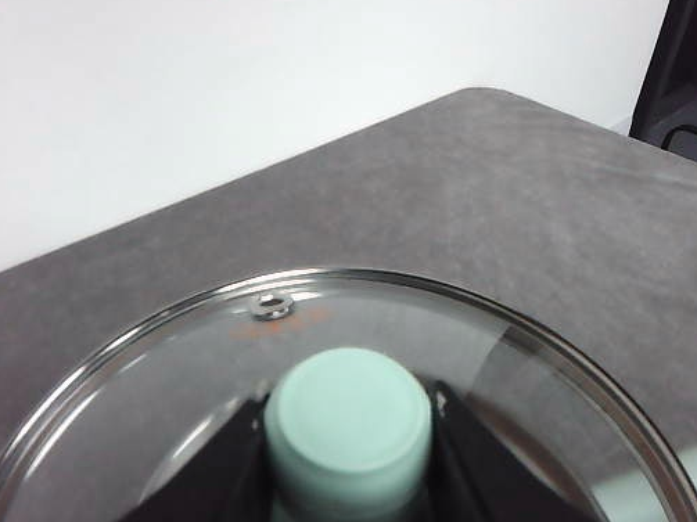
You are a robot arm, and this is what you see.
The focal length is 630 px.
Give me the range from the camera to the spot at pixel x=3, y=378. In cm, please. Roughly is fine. It's 42 cm away.
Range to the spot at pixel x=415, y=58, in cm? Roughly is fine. Depth: 76 cm.
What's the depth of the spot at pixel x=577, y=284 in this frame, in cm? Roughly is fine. Its depth is about 53 cm.
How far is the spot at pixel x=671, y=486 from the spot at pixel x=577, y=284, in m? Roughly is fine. I get 0.40 m.
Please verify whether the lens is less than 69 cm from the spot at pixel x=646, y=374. yes
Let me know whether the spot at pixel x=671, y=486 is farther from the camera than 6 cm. yes
